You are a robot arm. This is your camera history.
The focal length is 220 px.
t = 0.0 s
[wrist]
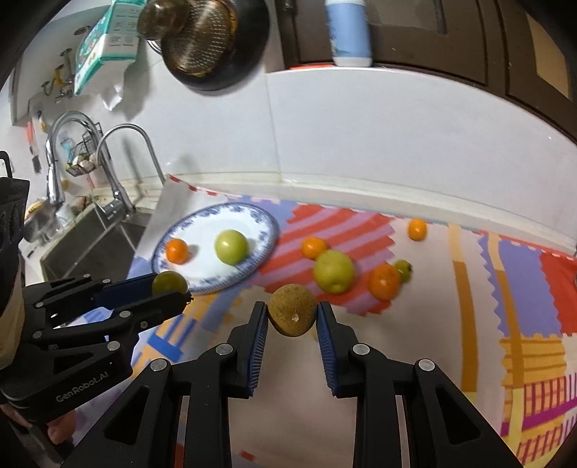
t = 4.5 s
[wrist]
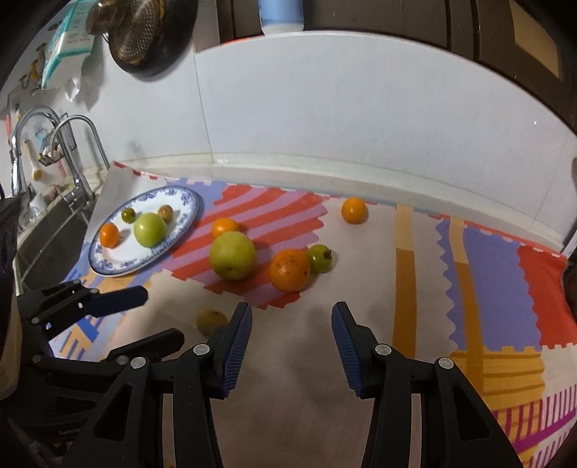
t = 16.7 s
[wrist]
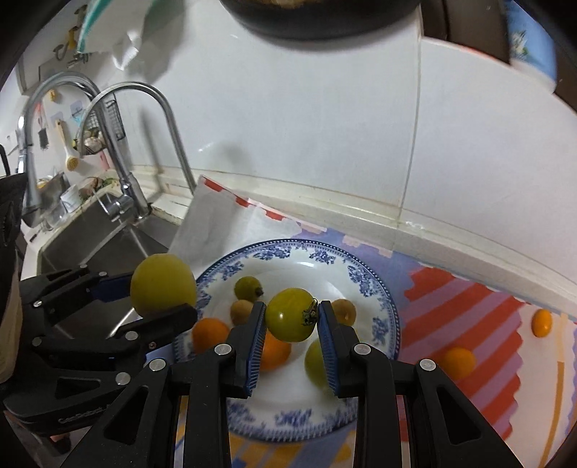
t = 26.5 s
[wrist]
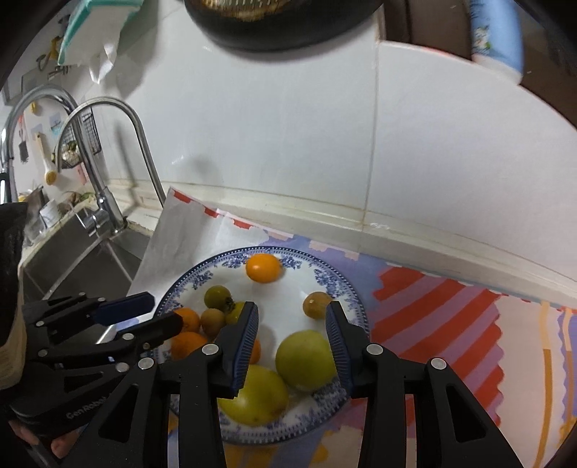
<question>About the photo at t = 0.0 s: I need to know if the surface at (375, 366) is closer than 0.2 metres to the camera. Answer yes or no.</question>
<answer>Yes</answer>
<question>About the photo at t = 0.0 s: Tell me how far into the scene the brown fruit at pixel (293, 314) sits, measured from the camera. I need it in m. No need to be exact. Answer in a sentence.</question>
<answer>The camera is 0.11 metres from the brown fruit at pixel (293, 314).</answer>
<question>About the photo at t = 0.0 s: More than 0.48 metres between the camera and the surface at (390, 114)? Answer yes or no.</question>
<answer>No</answer>
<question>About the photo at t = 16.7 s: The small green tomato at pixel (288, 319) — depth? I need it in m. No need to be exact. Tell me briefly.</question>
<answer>Approximately 0.10 metres.</answer>
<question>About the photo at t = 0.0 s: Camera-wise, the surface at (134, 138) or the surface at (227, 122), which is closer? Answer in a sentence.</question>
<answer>Pretty sure it's the surface at (227, 122).</answer>
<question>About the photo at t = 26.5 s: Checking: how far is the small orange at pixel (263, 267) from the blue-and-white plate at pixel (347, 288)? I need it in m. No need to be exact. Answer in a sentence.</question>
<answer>That's roughly 0.09 metres.</answer>
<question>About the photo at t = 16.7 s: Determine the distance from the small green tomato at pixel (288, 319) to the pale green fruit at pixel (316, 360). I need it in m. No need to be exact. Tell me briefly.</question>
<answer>About 0.06 metres, straight-line.</answer>
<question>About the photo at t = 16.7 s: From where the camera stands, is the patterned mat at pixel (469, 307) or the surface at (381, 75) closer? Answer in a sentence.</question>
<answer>The surface at (381, 75) is closer.</answer>
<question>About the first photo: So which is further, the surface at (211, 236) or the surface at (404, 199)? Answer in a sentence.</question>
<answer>The surface at (211, 236) is further.</answer>
